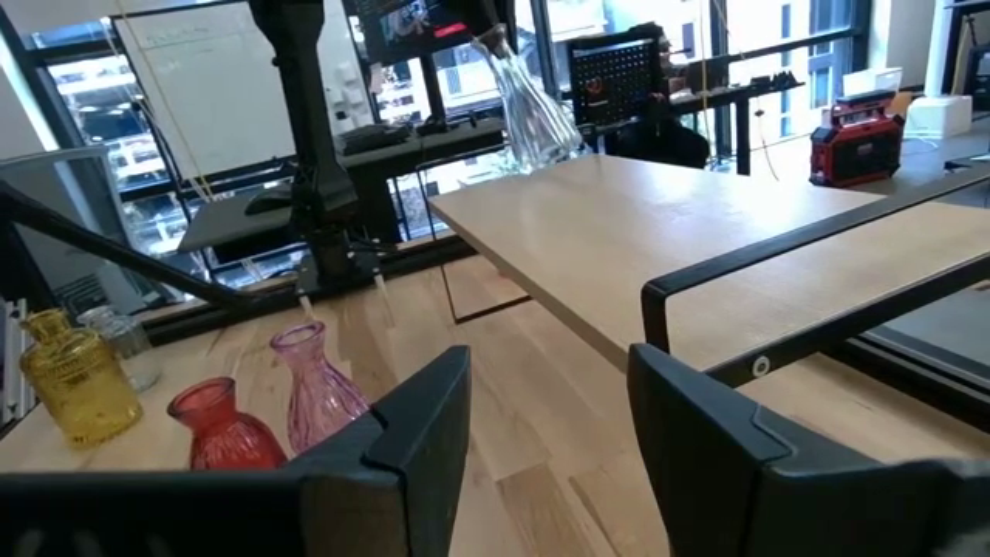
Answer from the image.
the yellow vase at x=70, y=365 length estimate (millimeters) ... 131
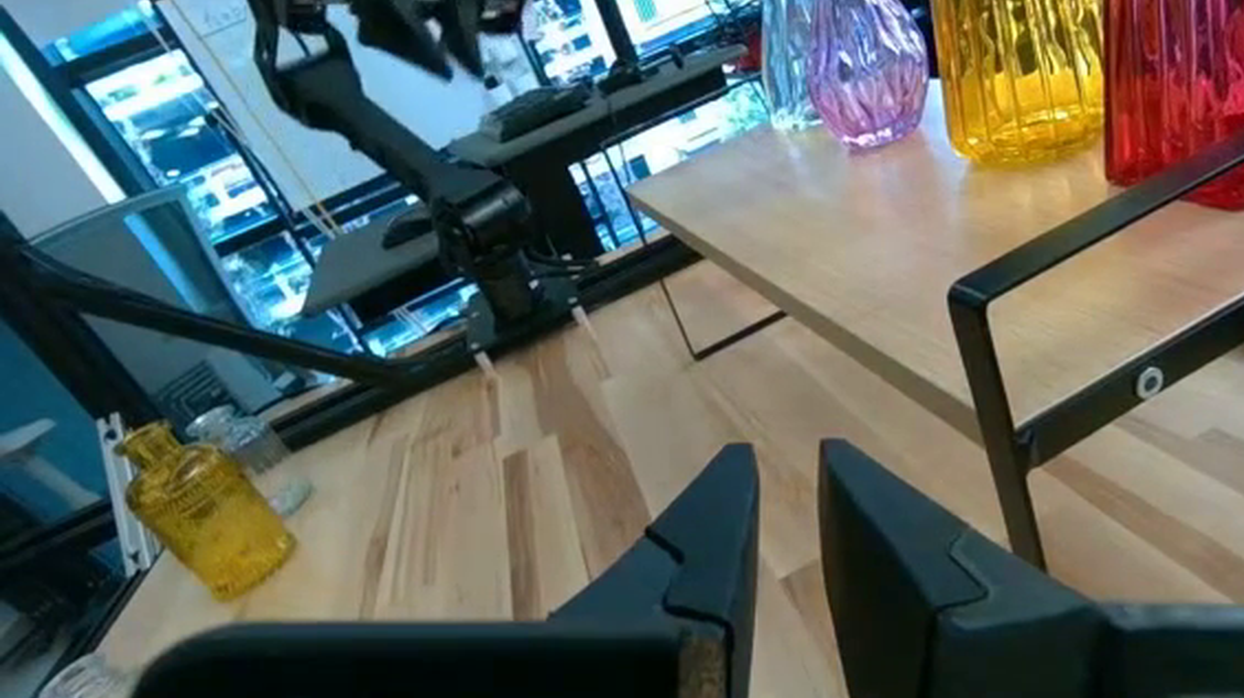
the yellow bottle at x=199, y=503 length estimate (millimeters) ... 131
